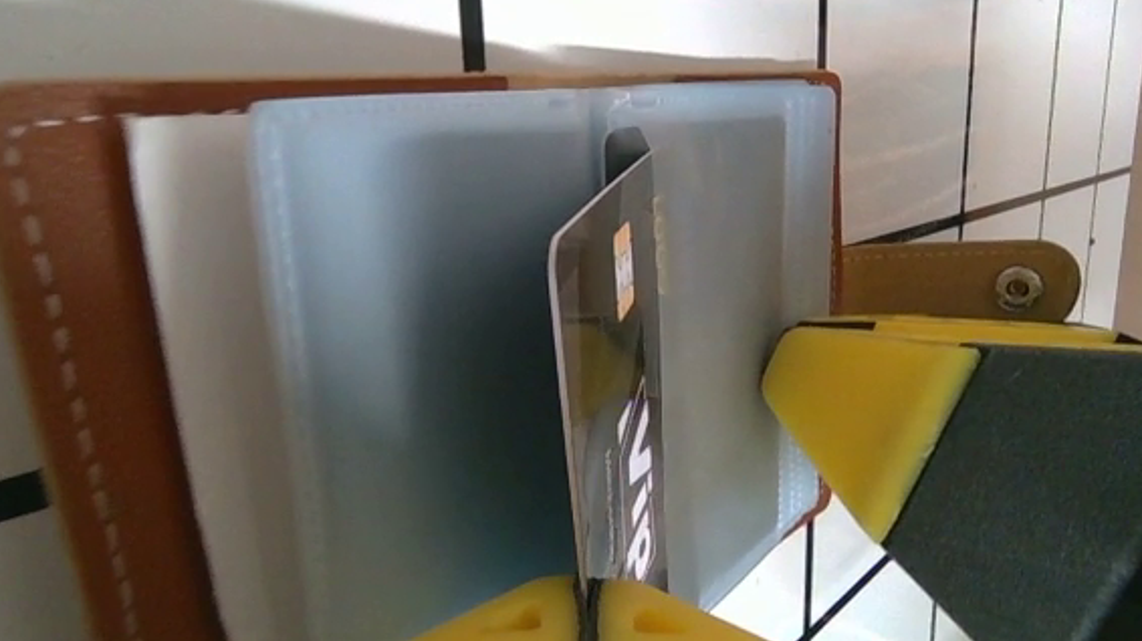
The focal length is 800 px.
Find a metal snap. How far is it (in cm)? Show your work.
Position in the image: (1017, 287)
Edge pixels: (1000, 305), (1034, 271)
Span in the image = √((1034 - 1000)² + (305 - 271)²) = 48 px
Real span ≈ 1.0 cm
Depth = focal length × real span / span in the image = 800 × 1.0 / 48 = 16.7 cm
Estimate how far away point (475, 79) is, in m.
0.105
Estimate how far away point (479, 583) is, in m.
0.107
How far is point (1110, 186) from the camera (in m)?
0.425
